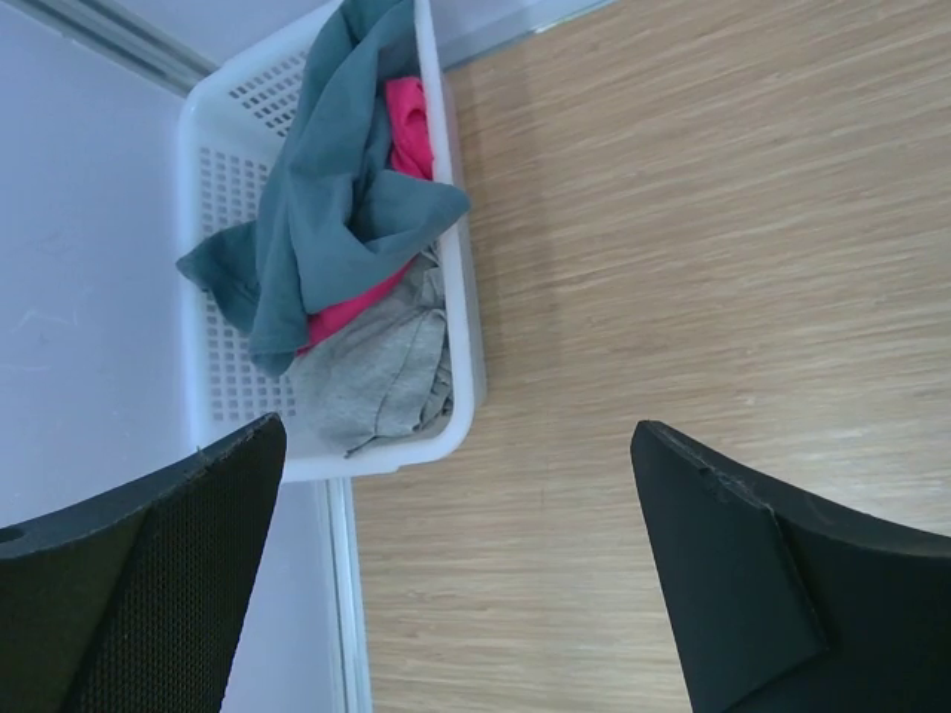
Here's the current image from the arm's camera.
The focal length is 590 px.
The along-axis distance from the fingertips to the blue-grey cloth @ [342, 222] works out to 8.3 in.
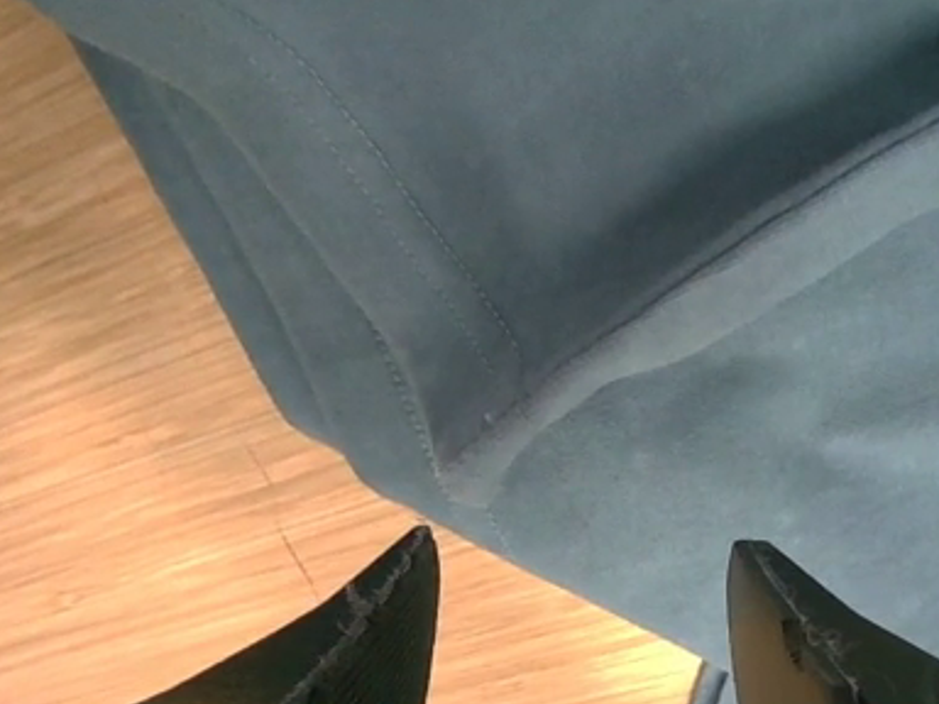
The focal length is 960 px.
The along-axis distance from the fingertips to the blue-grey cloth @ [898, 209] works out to 1.8 in.
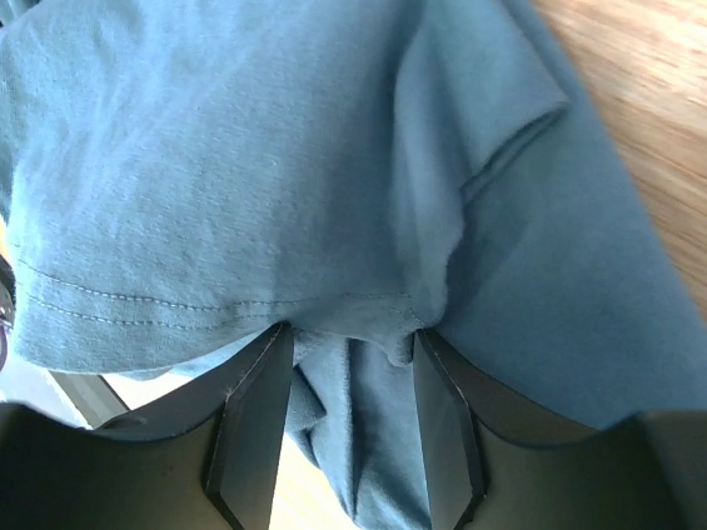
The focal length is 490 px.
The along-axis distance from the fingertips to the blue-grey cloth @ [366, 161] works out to 0.7 in.
